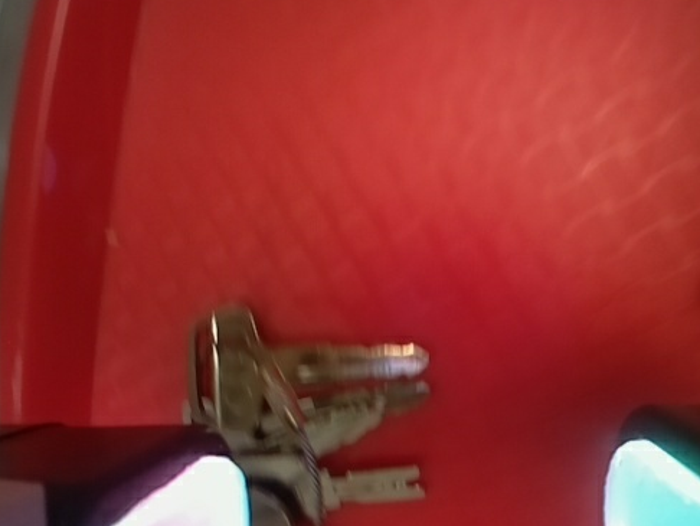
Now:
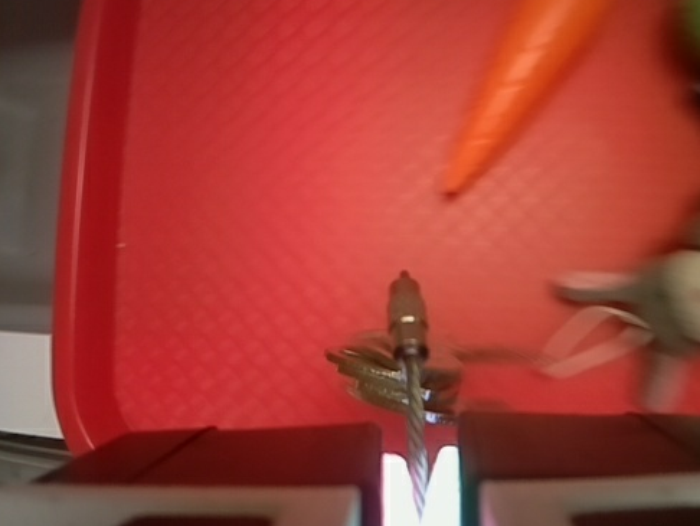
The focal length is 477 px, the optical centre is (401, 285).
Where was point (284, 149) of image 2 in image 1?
[432, 94]
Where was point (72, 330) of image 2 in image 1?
[24, 352]
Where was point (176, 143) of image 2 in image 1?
[225, 40]
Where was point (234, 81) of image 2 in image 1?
out of view
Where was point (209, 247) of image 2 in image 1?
[259, 253]
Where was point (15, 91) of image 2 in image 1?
out of view
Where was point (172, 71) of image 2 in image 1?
out of view
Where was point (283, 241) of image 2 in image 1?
[393, 276]
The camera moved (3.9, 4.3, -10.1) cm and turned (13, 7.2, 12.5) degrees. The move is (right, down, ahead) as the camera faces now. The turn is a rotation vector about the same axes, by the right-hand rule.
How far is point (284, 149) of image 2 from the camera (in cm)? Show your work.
Same point in image 1: (432, 94)
Lens distortion: small
With the camera's turn undone = (432, 94) rotated by (-13, -7.2, -12.5) degrees = (344, 214)
Disparity in y = 214 − 149 = 65 px
Pixels from centre = 214 − 285 = -71 px
Depth = (focal length × move down − pixels from centre × move ahead) / disparity = (477 × 4.3 − (-71) × (-10.1)) / 65 = (2051.1 − 717.1) / 65 = 1334 / 65 = 20.5 cm
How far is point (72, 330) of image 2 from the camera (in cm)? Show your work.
Same point in image 1: (24, 352)
Lens distortion: too large to triangulate
Depth ≈ 19.4 cm
